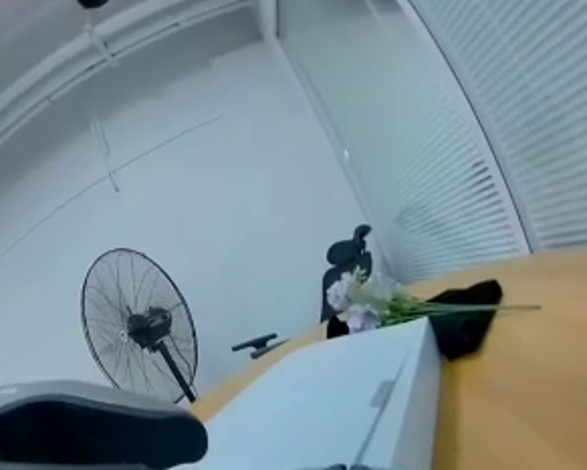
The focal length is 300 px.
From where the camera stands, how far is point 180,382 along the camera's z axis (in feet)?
4.461

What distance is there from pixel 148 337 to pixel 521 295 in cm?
152.3

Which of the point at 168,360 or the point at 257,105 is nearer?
the point at 168,360

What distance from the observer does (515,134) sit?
1.832 ft

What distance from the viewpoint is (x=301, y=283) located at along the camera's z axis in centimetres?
181.2

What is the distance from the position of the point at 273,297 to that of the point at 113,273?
876 millimetres

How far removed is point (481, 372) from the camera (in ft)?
0.778

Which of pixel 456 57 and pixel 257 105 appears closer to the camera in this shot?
pixel 456 57

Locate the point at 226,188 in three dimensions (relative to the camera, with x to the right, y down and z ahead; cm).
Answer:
(-41.7, -29.5, 197.4)

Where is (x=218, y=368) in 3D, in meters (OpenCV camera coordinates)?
(-0.489, 0.800, 1.768)

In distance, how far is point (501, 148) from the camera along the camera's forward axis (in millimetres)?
609

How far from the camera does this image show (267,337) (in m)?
1.525

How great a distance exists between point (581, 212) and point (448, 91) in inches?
17.55

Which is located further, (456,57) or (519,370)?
(456,57)

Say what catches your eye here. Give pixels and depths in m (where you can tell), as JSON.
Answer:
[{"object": "folder", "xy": [331, 386]}, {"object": "standing fan", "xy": [140, 321], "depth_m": 1.397}]

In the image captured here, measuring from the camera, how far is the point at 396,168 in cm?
117.1

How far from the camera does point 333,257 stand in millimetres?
1601

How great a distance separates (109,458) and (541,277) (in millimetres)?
574
